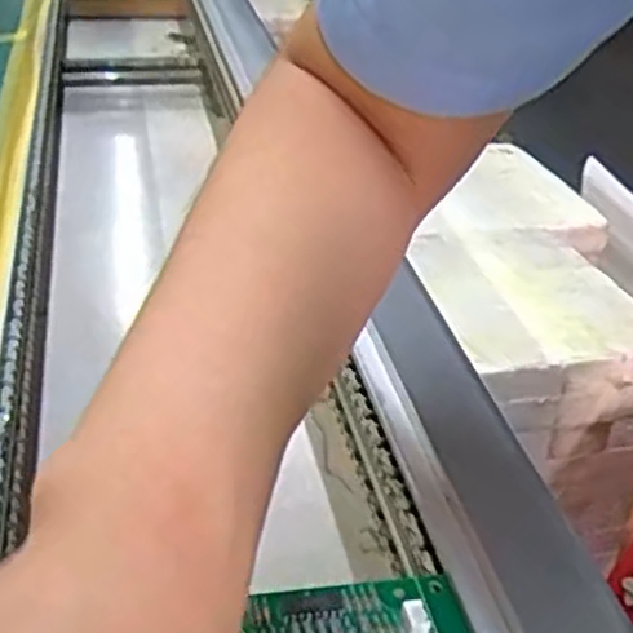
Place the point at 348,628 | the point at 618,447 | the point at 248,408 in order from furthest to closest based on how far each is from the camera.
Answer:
the point at 618,447, the point at 348,628, the point at 248,408

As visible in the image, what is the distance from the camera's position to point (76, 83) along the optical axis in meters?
1.038

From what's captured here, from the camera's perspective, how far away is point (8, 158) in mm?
565

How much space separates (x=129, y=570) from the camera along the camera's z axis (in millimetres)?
160

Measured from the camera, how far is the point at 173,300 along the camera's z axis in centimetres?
23.7

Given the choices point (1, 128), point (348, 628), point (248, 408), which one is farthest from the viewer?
point (1, 128)

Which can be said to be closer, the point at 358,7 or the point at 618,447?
the point at 358,7

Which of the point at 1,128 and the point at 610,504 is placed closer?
the point at 1,128

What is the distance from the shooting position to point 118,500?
0.174 metres

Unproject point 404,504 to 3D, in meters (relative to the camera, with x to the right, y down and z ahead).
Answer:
(0.032, 0.069, 0.329)

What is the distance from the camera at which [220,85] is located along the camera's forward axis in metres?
1.059

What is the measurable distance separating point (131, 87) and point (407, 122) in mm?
808

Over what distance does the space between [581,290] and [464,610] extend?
2.361 feet

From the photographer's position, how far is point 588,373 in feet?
2.810

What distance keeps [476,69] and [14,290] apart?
273mm

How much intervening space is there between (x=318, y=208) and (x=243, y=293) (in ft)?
0.134

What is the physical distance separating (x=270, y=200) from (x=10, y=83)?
495 millimetres

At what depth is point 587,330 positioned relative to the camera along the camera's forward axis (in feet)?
2.927

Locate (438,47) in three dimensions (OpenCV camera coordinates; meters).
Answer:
(0.033, -0.074, 0.263)

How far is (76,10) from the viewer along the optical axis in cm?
137.4

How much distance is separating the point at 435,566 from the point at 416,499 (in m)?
0.032

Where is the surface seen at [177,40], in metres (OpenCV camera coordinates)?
(-0.196, -0.383, 1.322)
